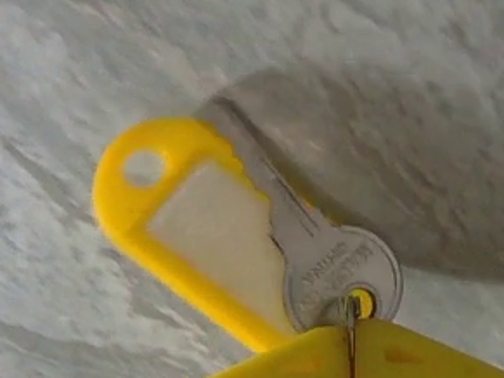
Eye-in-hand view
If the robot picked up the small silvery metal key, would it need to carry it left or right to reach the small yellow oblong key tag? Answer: Left
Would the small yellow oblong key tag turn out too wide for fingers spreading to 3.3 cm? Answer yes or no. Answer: No
